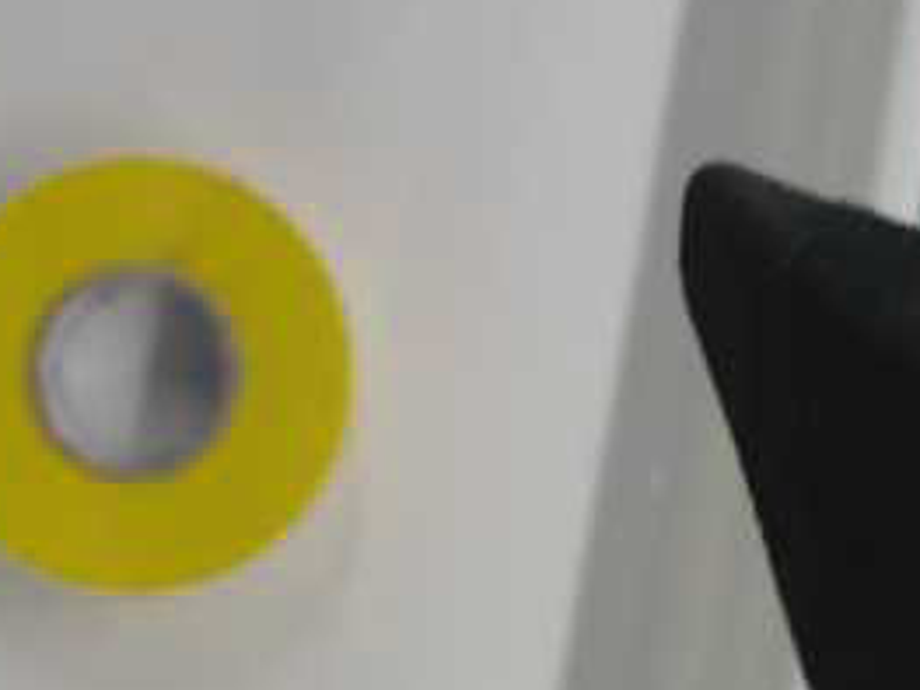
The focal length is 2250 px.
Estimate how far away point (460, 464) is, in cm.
40.5
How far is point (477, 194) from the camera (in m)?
0.414
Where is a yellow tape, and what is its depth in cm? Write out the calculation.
Pixel: (71, 523)
Edge pixels: (39, 184), (230, 566)
Apparent size = sqrt((230 - 39)^2 + (566 - 184)^2) = 427 px
Real size: about 7.5 cm
Depth = focal length * real size / apparent size = 2250 * 7.5 / 427 = 39.5 cm
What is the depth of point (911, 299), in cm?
12.6
